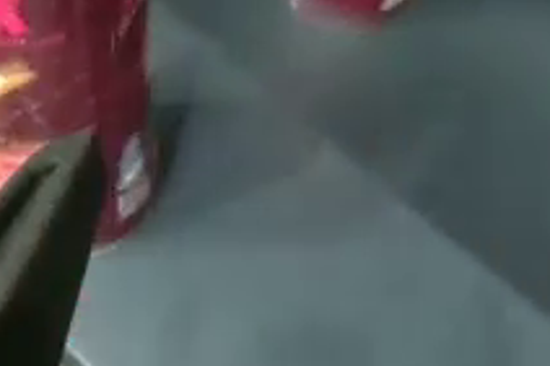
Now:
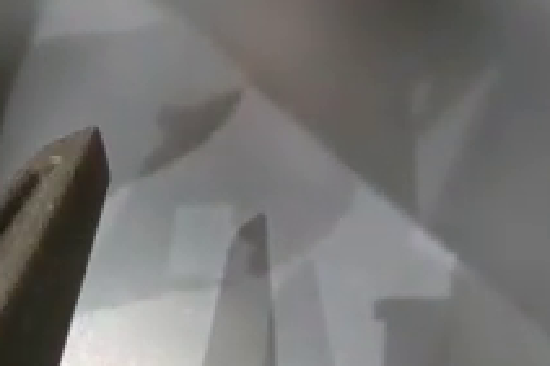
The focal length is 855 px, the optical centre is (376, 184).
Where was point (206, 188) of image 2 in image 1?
[264, 177]
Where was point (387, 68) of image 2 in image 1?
[385, 117]
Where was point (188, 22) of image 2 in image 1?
[255, 83]
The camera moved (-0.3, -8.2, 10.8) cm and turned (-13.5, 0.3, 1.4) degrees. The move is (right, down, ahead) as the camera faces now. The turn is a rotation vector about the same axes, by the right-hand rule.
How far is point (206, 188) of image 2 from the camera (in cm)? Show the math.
Match in image 1: (264, 177)
Lens distortion: small
Corrected for the turn = (264, 177) rotated by (13.5, -0.3, -1.4) degrees = (253, -26)
Parallax in y = -26 − 188 = -214 px
Pixels from centre = -26 − 184 = -210 px
Depth = (focal length × move down − pixels from centre × move ahead) / parallax = (855 × (-8.2) − (-210) × 10.8) / (-214) = (-7011 − (-2268)) / (-214) = -4743 / (-214) = 22.2 cm
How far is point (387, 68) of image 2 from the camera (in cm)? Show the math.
Match in image 1: (385, 117)
Lens distortion: small
Corrected for the turn = (385, 117) rotated by (13.5, -0.3, -1.4) degrees = (377, -94)
Parallax in y = -94 − 68 = -162 px
Pixels from centre = -94 − 184 = -278 px
Depth = (focal length × move down − pixels from centre × move ahead) / parallax = (855 × (-8.2) − (-278) × 10.8) / (-162) = (-7011 − (-3002.4)) / (-162) = -4008.6 / (-162) = 24.7 cm
